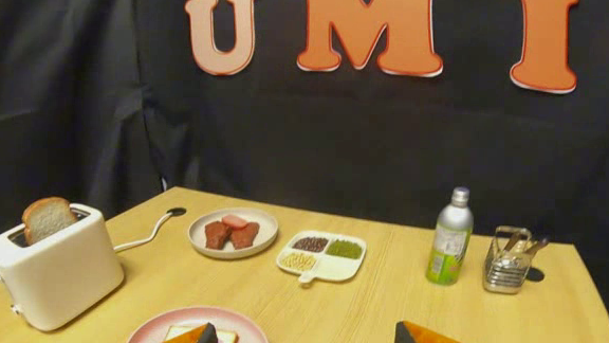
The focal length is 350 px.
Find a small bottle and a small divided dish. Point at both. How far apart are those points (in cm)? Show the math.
Small bottle: at (454, 219), depth ≈ 50.1 cm
Small divided dish: at (308, 259), depth ≈ 63.3 cm
Difference in the image plane ≈ 24.6 cm
Depth difference = 63.3 - 50.1 = 13.2 cm
Total distance = √(difference in the image plane² + depth difference²) = √(24.6² + 13.2²) = 27.9 cm
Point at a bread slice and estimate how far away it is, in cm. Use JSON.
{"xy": [50, 217], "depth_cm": 40.9}
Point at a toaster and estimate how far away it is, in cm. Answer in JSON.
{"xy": [59, 272], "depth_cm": 39.7}
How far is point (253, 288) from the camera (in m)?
0.566
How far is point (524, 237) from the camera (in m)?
0.510
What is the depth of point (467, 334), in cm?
43.1
